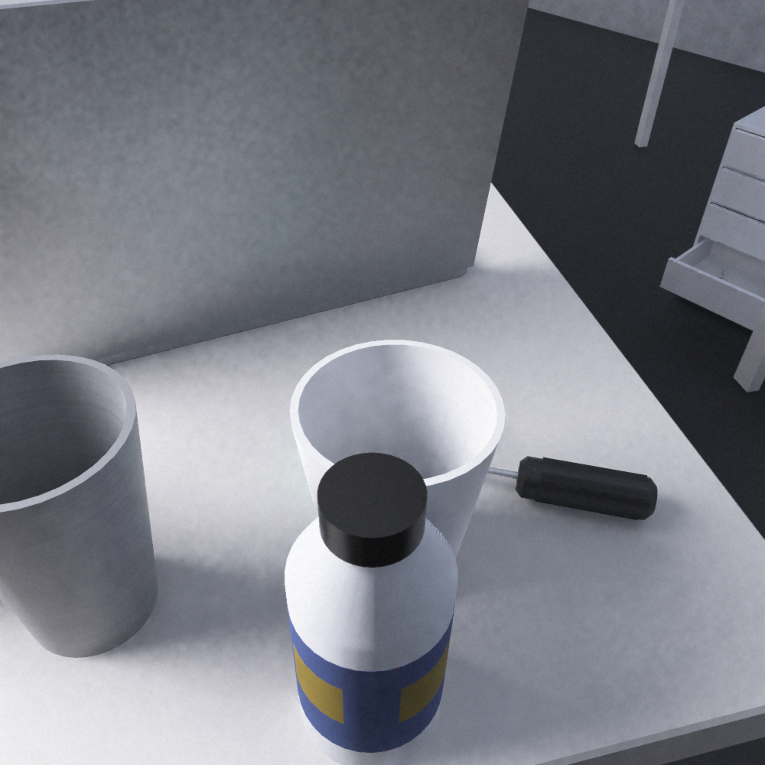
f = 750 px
Seen from the camera, the screwdriver located at <584, 487> lies further off than the bottle located at <370, 613> by about 131 millimetres.
Between the laptop located at <237, 161> and the cup located at <83, 524>, the one that comes first in depth is the cup.
From the viewpoint of this photo, the surface at <583, 101> is 3001 millimetres away.
The distance separating the screwdriver located at <584, 487> and the laptop located at <237, 161> is roughly 224 millimetres.
From where the picture was taken, the surface at <131, 467> is about 248 millimetres away.
Looking through the camera, the surface at <85, 306> is about 385 millimetres away.
Of the surface at <77, 139> and the surface at <502, 213>, the one farther from the camera is the surface at <502, 213>.
From where the picture was taken, the surface at <206, 417> is about 392 millimetres away.
